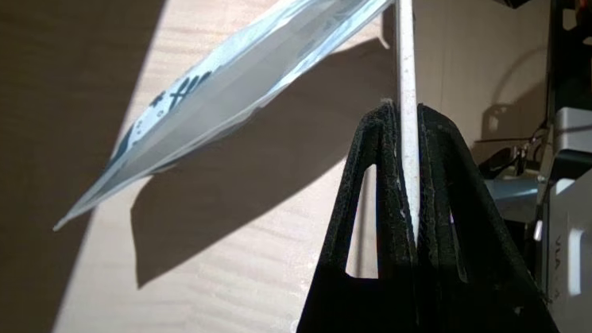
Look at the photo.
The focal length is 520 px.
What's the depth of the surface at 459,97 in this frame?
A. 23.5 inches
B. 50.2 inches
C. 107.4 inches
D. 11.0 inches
B

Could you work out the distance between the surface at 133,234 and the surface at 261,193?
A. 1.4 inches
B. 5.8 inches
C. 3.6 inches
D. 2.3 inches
C

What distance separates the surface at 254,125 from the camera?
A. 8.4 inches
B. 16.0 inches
B

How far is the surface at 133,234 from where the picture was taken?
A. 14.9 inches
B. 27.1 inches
A

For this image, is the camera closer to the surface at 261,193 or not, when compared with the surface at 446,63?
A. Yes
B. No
A

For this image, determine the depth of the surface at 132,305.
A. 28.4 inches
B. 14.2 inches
B

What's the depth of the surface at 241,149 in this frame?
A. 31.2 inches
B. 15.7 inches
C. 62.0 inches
B

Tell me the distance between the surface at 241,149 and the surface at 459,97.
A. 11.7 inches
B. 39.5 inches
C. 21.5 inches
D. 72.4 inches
B

